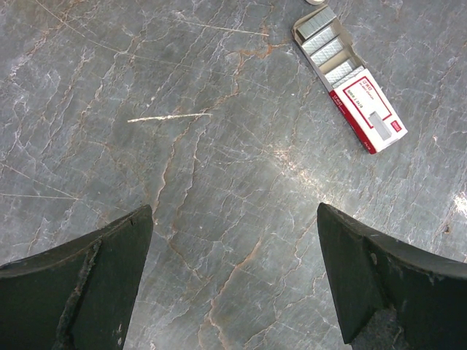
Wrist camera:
the box at (325,43) to the thin pale scratch at (195,114) straight line	5.4 inches
required jaw opening for the box	1.6 inches
the box tip-to-tip length	5.3 inches
the thin pale scratch at (195,114) z distance from camera	9.6 inches
